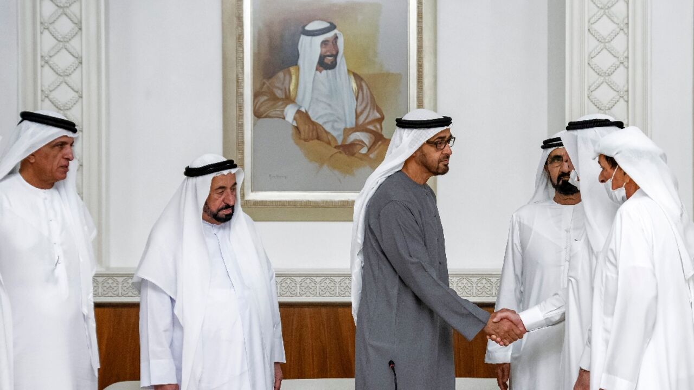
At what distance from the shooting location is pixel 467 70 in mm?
5504

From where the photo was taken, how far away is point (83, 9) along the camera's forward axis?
16.9 feet

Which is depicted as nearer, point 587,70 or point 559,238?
point 559,238

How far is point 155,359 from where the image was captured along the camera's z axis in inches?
138

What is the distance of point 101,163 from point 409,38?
2456 mm

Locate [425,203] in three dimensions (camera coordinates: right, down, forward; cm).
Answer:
(36, 4, 335)

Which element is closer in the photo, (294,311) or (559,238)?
(559,238)

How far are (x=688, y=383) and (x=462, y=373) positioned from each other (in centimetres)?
286

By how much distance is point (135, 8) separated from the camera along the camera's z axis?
546 cm

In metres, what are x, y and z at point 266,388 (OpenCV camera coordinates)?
(-0.41, 0.99, 3.73)

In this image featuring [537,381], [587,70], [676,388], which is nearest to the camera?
[676,388]

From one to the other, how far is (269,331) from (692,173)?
10.6 feet

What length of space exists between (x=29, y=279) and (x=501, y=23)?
149 inches

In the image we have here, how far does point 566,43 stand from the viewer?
5.02m

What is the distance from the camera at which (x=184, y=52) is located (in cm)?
549

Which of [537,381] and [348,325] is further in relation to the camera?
[348,325]

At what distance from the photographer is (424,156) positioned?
3.40m

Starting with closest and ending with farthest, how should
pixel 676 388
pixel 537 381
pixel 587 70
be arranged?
pixel 676 388 → pixel 537 381 → pixel 587 70

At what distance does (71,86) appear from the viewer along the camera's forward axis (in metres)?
5.16

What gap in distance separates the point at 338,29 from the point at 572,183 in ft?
7.94

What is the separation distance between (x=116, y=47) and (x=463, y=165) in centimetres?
276

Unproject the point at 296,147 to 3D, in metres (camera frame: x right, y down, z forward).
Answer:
(-0.38, -0.36, 5.51)

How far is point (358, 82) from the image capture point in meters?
5.50
